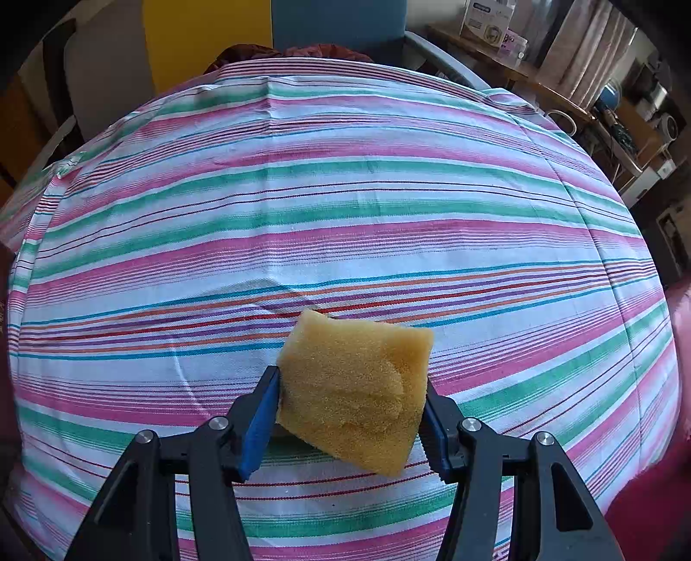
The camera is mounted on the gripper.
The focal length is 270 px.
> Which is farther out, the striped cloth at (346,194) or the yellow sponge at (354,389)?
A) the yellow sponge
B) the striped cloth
B) the striped cloth
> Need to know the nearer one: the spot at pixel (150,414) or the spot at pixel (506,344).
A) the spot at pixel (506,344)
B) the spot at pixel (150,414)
B) the spot at pixel (150,414)
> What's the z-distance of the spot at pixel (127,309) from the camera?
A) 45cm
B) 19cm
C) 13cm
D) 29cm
C) 13cm
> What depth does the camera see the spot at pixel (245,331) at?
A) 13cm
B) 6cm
A) 13cm
